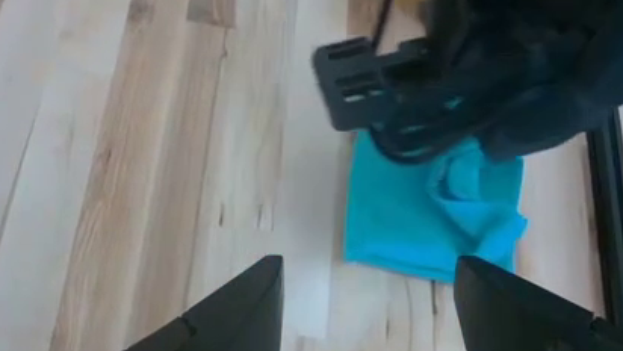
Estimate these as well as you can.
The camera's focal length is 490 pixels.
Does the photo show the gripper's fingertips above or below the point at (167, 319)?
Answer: above
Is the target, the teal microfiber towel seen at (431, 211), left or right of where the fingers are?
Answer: right
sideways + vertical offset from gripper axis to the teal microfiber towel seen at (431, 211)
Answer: right 6.8 cm, then down 8.7 cm
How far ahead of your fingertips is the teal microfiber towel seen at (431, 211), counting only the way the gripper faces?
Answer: about 23.9 cm
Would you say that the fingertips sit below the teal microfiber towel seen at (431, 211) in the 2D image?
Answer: yes
